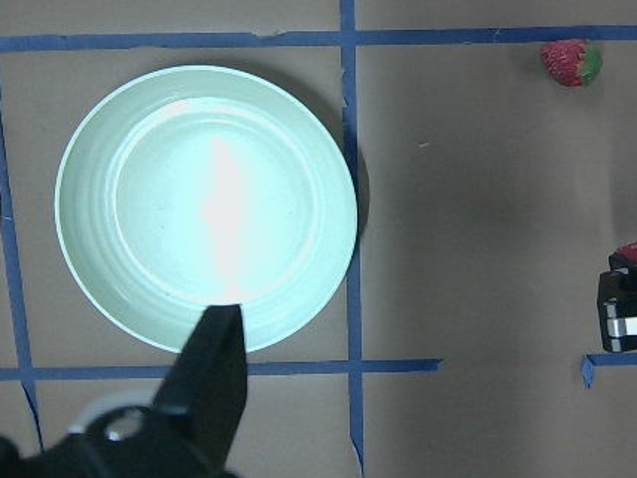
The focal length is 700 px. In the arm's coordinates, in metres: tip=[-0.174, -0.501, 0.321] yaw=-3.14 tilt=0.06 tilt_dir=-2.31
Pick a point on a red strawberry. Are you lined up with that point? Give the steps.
Red strawberry: at (573, 61)
Spot straight below the gripper: (410, 133)
Gap right in the image: about 0.102 m
Gap up in the image: about 0.048 m
Image right, in the arm's axes = (cos(yaw), sin(yaw)) = (cos(-3.14), sin(-3.14)) = (-1.000, -0.002)
Image up, in the arm's axes = (-sin(yaw), cos(yaw)) = (0.002, -1.000)
Move = gap right * image right + gap up * image up = 0.102 * (-1.000, -0.002) + 0.048 * (0.002, -1.000) = (-0.102, -0.048) m
New position = tip + move = (-0.174, -0.501) + (-0.102, -0.048) = (-0.276, -0.549) m
Distance to move = sqrt((-0.102)^2 + (-0.048)^2) = 0.113 m
Lined up (within 0.02 m)? 0.113 >= 0.02, so no
